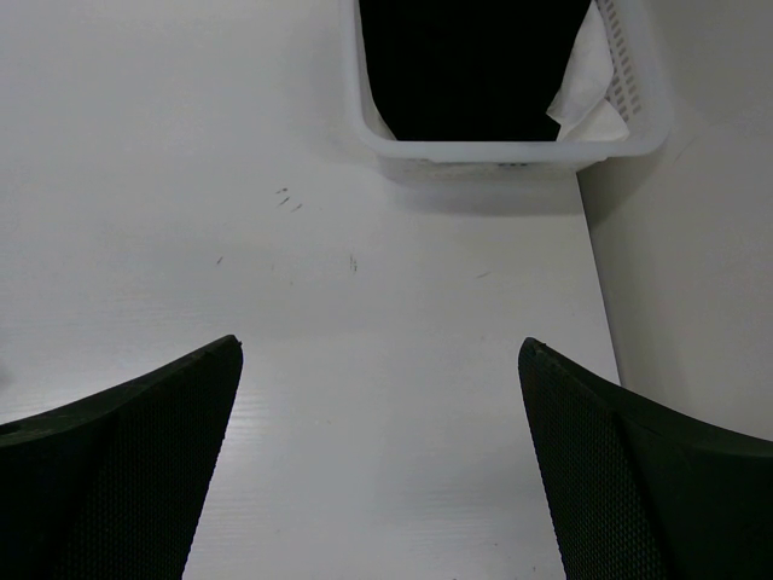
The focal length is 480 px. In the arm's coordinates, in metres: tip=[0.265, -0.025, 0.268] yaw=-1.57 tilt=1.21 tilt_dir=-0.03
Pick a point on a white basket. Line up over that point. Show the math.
White basket: pixel (637, 93)
Going straight down, the gripper lands at: (365, 412)
Offset right in the image ≈ 0.235 m
Offset up in the image ≈ 0.274 m
Image right, in the arm's axes = (cos(yaw), sin(yaw)) = (cos(-1.57), sin(-1.57)) = (0.001, -1.000)
Image up, in the arm's axes = (-sin(yaw), cos(yaw)) = (1.000, 0.001)
Move = offset right × image right + offset up × image up = 0.235 × (0.001, -1.000) + 0.274 × (1.000, 0.001) = (0.274, -0.235) m
Goal = tip + move = (0.265, -0.025) + (0.274, -0.235) = (0.539, -0.260) m
Distance to move = √(0.274² + (-0.235)²) = 0.361 m
Lined up to begin with (within 0.02 m)? 0.361 ≥ 0.02, so no
